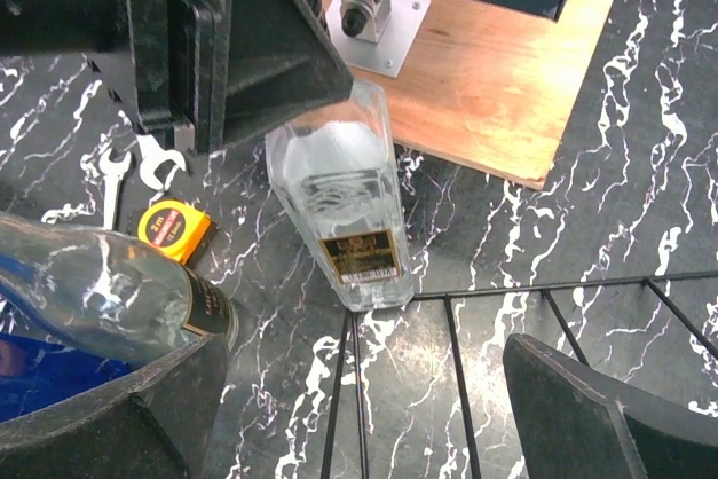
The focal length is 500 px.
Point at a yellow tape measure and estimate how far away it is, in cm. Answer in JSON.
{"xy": [172, 228], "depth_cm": 46.3}
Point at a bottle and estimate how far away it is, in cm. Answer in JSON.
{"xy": [331, 165], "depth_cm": 24.3}
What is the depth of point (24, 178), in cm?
52.1
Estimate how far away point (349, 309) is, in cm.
41.6
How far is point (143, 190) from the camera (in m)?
0.50
